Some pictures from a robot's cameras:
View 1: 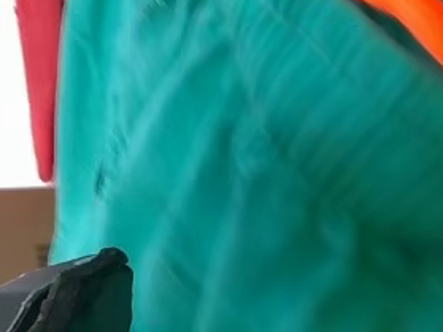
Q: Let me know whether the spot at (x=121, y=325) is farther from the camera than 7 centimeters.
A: yes
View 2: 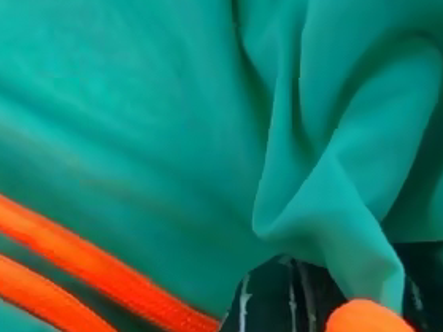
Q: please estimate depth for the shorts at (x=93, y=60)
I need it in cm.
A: 9.9 centimeters
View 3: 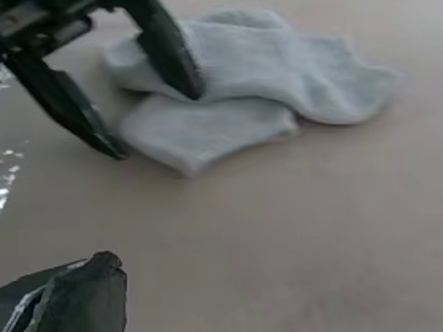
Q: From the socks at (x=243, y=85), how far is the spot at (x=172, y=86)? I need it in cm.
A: 4.2 centimeters
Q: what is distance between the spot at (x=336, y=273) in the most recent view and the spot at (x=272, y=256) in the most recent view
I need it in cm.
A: 2.9 centimeters
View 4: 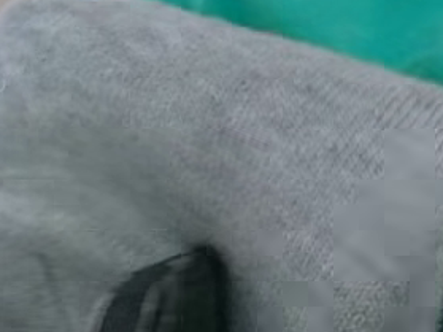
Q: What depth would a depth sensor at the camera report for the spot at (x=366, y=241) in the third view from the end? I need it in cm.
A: 6.9 centimeters
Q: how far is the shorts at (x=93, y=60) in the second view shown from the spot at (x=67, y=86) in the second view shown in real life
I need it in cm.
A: 0.6 centimeters
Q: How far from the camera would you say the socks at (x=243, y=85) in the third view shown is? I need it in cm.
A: 36.9 centimeters
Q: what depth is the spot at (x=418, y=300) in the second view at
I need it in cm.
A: 6.8 centimeters
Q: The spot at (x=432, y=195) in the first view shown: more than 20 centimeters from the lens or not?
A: no
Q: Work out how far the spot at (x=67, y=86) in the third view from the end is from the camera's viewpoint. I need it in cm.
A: 9.9 centimeters
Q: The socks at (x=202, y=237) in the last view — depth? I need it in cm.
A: 9.6 centimeters
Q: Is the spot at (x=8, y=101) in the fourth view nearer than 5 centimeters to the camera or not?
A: no
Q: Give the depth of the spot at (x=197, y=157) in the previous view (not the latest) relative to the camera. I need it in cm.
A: 32.6 centimeters
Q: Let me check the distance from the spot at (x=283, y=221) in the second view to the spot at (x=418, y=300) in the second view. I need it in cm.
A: 1.8 centimeters
